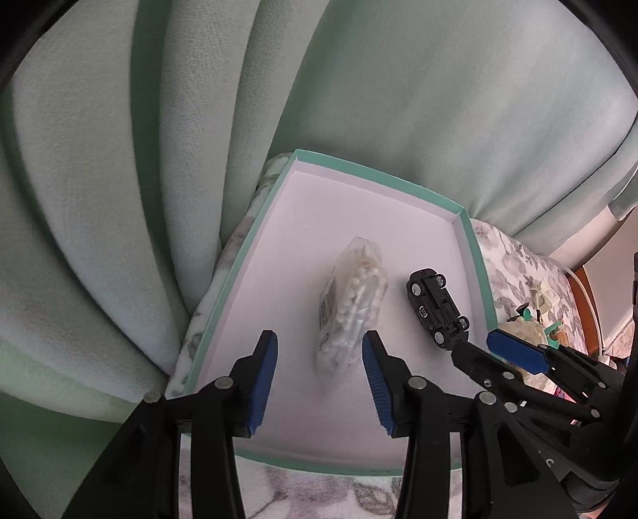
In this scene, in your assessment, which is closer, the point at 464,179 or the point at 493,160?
the point at 493,160

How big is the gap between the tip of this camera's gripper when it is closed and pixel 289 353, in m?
0.05

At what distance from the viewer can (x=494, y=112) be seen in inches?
7.05

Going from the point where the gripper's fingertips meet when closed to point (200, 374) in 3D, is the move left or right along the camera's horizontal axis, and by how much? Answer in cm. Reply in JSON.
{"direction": "left", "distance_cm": 7.2}

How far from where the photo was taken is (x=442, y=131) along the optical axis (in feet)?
0.74

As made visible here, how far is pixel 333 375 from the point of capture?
0.524 ft

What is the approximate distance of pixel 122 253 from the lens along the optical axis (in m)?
0.07

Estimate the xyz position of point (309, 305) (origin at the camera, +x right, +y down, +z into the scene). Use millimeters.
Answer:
(-6, 24, 190)

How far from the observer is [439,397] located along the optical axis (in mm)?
66

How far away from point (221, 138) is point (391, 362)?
13.2cm

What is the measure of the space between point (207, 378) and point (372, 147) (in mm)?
291

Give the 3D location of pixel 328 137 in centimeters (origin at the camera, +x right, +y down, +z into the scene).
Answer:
(1.4, -16.6, 26.3)

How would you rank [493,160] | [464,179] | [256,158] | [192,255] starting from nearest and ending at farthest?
[192,255] → [256,158] → [493,160] → [464,179]

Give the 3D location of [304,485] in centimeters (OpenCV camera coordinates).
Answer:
(-0.9, 13.7, 11.6)

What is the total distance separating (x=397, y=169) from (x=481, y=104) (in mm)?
144

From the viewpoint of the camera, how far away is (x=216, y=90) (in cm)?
7.8

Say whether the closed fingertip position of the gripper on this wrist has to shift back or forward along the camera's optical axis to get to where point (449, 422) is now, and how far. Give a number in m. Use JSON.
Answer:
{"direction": "back", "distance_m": 0.071}

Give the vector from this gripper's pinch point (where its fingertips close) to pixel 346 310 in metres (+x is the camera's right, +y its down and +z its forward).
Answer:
(0.016, -0.015, 0.004)

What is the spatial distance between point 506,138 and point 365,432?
1.146 ft

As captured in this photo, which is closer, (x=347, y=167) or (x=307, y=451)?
(x=307, y=451)

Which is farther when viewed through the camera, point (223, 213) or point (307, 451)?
point (223, 213)

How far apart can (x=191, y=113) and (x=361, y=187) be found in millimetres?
241

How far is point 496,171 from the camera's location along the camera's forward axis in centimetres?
24.4

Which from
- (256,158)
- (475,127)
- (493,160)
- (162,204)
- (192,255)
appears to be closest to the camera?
(162,204)

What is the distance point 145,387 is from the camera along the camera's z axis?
0.394ft

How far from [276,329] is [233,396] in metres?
0.10

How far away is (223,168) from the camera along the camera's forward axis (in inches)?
4.96
